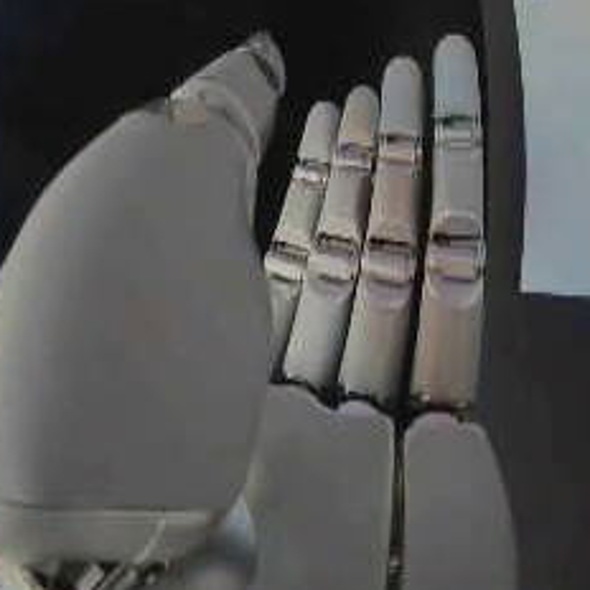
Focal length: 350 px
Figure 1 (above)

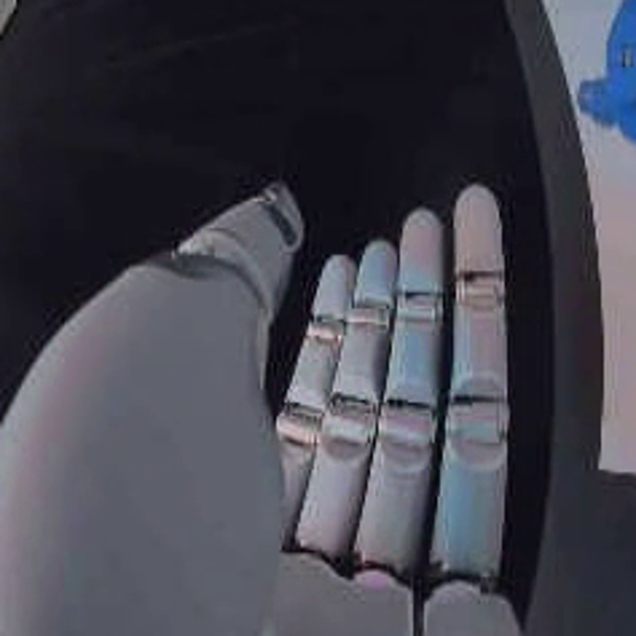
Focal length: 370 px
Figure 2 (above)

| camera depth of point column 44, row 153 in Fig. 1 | 60.6 centimeters |
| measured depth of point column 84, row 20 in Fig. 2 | 84.3 centimeters |
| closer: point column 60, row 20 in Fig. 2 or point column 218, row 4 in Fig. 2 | point column 218, row 4 in Fig. 2 |
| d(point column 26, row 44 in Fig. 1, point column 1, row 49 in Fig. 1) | 12.5 centimeters |
